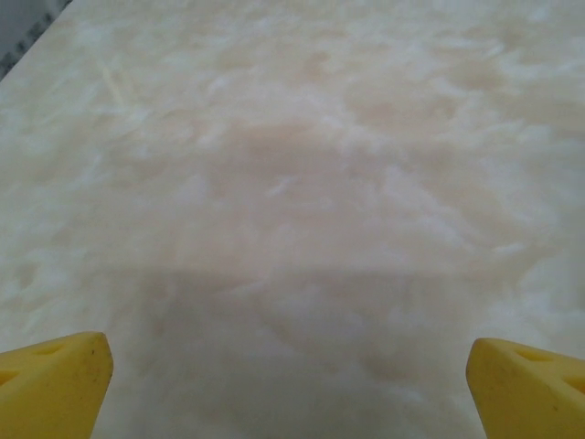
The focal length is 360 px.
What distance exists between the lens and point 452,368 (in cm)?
14.3

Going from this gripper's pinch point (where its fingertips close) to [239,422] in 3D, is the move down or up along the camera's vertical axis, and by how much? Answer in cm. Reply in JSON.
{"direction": "down", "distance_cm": 4.2}

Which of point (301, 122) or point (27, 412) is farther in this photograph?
point (301, 122)

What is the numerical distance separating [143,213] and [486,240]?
17.7cm

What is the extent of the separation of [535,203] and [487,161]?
0.03 meters

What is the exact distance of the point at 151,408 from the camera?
141 millimetres

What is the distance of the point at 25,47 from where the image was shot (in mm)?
374

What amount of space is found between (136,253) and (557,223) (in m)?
0.21

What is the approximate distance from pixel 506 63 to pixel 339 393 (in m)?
0.25

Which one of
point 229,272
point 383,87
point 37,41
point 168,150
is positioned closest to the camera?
point 229,272

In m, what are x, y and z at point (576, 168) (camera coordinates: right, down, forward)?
(0.158, -0.029, 0.194)

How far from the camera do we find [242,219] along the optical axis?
7.46 inches

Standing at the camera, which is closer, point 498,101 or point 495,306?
point 495,306

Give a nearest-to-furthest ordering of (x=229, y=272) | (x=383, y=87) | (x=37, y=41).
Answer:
(x=229, y=272), (x=383, y=87), (x=37, y=41)

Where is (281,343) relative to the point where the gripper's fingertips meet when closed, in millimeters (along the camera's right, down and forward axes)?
(-3, 17, 59)

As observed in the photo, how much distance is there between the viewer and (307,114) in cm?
23.1

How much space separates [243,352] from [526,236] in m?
0.14

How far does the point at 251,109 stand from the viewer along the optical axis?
9.37 inches

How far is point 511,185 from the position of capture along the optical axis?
19.0 centimetres

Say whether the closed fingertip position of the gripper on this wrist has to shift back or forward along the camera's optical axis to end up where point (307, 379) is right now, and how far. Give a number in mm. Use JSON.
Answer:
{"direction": "forward", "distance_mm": 50}

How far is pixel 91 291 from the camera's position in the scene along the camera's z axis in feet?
0.56

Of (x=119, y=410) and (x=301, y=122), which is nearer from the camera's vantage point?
(x=119, y=410)

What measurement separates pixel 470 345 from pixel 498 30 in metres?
0.25

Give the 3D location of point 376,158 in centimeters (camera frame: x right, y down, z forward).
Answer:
(5.2, -3.7, 20.7)

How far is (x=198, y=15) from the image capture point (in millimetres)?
313

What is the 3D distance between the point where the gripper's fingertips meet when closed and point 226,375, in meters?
0.07

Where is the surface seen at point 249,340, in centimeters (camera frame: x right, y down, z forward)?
(-1.6, 5.1, 15.4)
